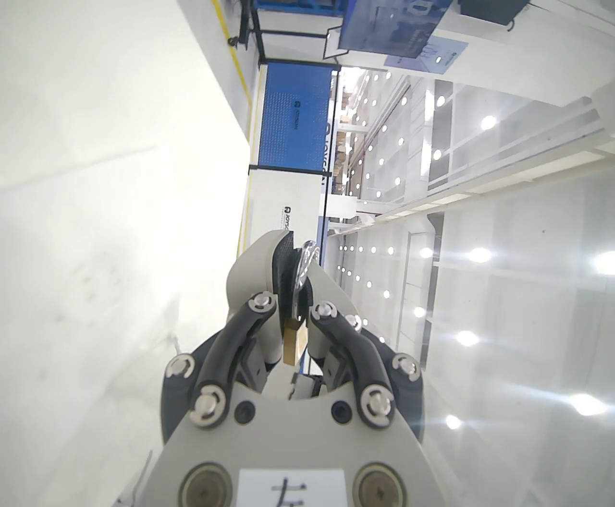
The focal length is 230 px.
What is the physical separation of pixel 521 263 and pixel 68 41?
6.52 metres

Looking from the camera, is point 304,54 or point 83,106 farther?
point 304,54

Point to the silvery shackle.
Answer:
[306, 262]

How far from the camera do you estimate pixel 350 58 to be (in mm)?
2590

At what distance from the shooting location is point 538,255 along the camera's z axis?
4216 millimetres

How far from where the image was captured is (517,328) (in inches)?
178.33

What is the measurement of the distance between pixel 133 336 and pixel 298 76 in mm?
3419

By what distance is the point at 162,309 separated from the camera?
306 millimetres

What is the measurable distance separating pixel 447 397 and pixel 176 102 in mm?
8279

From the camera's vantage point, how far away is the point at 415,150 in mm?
7266

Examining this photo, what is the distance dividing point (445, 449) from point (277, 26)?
9.51 metres

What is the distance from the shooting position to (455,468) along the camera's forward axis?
17.993 feet

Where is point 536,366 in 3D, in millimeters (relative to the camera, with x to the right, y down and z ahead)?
(4616, 2201, 4071)

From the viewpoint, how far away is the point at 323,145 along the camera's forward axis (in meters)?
2.90

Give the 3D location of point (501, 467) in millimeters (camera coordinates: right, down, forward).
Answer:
(4431, 4705, 4416)

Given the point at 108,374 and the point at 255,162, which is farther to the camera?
the point at 255,162

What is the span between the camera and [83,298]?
0.18 m
